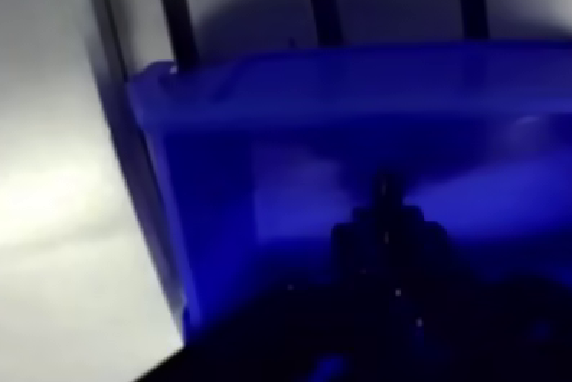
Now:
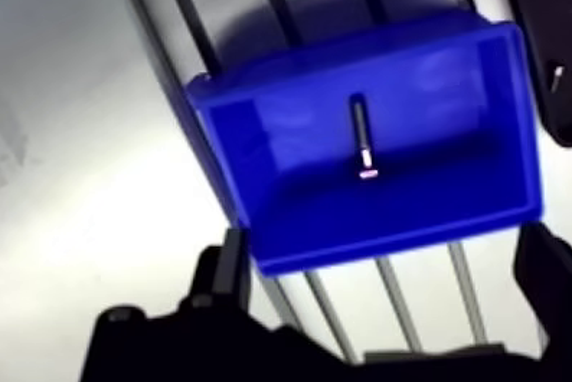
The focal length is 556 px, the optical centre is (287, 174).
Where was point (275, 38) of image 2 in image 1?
[300, 25]
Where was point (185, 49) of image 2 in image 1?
[144, 17]
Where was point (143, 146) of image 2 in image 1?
[51, 162]
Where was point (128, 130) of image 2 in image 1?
[32, 132]
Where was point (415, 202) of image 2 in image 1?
hidden
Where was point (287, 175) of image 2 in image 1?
[271, 247]
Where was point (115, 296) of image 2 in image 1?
out of view
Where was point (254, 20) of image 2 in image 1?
out of view
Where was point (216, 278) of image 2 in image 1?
on the gripper
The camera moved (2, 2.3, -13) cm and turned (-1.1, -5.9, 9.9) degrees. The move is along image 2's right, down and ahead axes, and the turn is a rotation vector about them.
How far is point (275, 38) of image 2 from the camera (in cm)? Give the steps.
In image 1: (300, 25)
Lens distortion: small
Corrected for the turn = (300, 25) rotated by (1.1, 5.9, -9.9) degrees = (330, 8)
Disparity in x = 330 - 275 = 55 px
Pixels from centre = 330 - 287 = 43 px
Depth = (focal length * move right - pixels from centre * move ahead) / disparity = (556 * 2 - 43 * (-13)) / 55 = (1112 - (-559)) / 55 = 1671 / 55 = 30.4 cm
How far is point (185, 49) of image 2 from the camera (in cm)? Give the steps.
In image 1: (144, 17)
Lens distortion: too large to triangulate
Depth ~ 31.8 cm
